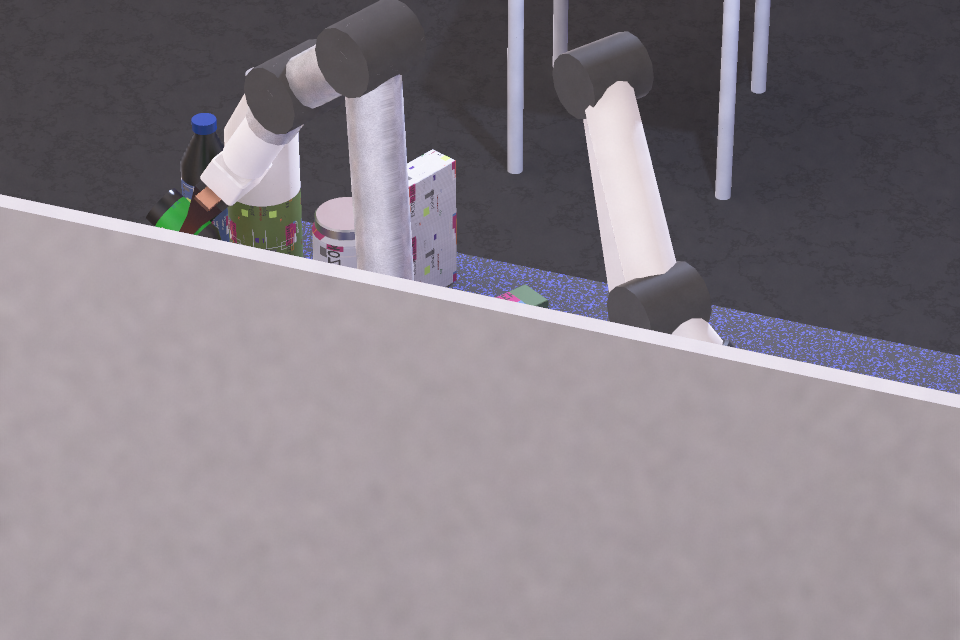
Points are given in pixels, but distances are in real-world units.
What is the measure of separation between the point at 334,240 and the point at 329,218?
29 mm

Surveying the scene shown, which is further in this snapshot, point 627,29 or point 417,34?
point 627,29

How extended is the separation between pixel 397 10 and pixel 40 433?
1.916ft

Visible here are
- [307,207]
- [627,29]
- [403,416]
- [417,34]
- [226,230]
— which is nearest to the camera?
[403,416]

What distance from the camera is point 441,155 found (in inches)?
158.48

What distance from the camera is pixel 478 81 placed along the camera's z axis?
6.316m

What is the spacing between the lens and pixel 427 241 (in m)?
4.038

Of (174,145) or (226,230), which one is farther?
(174,145)

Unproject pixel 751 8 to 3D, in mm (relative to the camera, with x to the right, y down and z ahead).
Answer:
(529, -607, 6543)

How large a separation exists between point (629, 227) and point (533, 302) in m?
0.563

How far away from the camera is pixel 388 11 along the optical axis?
3555 millimetres

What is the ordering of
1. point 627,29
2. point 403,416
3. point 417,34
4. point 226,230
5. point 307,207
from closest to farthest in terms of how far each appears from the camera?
point 403,416 → point 417,34 → point 226,230 → point 307,207 → point 627,29

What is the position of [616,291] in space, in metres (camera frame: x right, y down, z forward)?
(0.140, -0.029, 3.438)

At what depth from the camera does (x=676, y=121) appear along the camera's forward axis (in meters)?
6.196

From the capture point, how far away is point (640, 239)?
3.458 meters

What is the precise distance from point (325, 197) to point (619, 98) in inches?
98.21

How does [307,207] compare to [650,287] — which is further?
[307,207]

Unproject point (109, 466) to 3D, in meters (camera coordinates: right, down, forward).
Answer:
(-0.381, 0.151, 3.454)

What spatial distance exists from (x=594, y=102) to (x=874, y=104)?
2.793 metres

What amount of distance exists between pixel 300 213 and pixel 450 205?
0.596 ft

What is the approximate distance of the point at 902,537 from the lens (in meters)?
3.137

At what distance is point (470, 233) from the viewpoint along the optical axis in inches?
231.76

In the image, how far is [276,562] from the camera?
344.3cm
